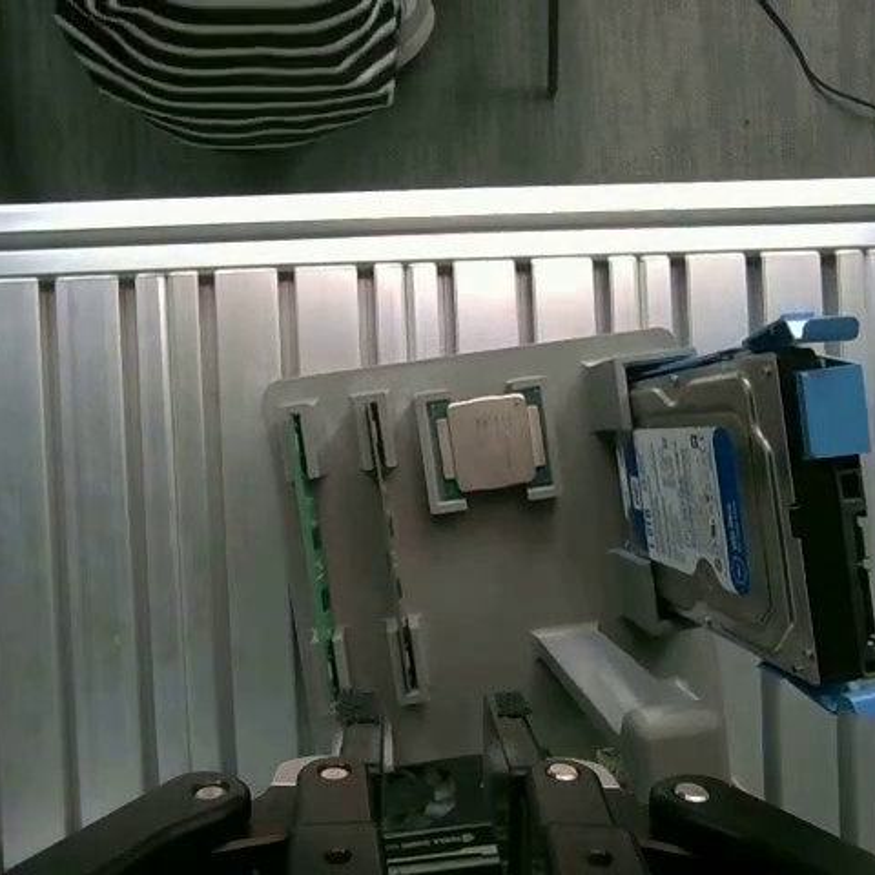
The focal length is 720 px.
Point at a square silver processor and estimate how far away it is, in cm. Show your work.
Pixel: (487, 429)
Edges: (442, 450), (539, 435)
Apparent span = sqrt((539 - 442)^2 + (450 - 435)^2) = 98 px
Real span: about 4.7 cm
Depth = focal length * real span / apparent span = 720 * 4.7 / 98 = 34.5 cm
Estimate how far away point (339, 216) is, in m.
0.360
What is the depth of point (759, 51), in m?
1.236
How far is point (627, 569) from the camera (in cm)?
34.2
